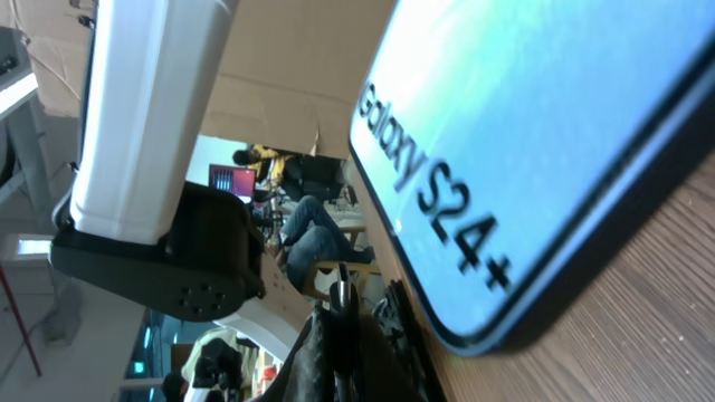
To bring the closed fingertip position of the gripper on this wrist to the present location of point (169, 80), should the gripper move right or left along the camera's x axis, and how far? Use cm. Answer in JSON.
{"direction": "left", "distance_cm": 11.5}

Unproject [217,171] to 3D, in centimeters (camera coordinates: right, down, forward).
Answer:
(-127.7, -26.1, 337.6)

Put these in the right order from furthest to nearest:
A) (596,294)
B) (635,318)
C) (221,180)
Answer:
(221,180)
(596,294)
(635,318)

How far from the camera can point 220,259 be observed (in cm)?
32.3

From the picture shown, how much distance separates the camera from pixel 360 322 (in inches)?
3.35

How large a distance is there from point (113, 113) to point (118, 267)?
12.9cm

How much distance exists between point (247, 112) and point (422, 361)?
24.60 inches

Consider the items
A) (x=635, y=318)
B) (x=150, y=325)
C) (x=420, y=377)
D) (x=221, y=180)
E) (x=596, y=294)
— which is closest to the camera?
(x=635, y=318)

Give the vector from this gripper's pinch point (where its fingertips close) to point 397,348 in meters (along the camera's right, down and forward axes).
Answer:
(0.066, 0.195, 0.459)

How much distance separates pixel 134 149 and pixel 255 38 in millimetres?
569

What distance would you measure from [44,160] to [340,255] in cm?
355.4

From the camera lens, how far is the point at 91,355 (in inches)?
155.17

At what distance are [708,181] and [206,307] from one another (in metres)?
0.39

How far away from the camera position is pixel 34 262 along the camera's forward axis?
3638 mm

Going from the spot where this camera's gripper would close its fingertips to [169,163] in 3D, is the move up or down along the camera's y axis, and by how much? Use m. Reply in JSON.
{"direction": "up", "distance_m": 0.061}

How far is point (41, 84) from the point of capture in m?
0.77

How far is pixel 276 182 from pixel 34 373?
10.468ft

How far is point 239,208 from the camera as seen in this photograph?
36.9 centimetres

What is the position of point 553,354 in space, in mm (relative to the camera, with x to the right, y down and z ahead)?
(174, 135, 313)

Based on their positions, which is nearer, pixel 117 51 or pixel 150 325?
pixel 117 51

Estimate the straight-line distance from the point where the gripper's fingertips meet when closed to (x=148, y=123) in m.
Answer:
0.21

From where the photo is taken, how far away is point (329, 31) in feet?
2.42

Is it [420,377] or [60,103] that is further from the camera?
[60,103]

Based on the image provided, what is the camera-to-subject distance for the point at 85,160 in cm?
25.0

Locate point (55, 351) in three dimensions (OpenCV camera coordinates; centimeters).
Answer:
(-319.2, 162.4, 383.5)

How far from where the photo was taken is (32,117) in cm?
340.9
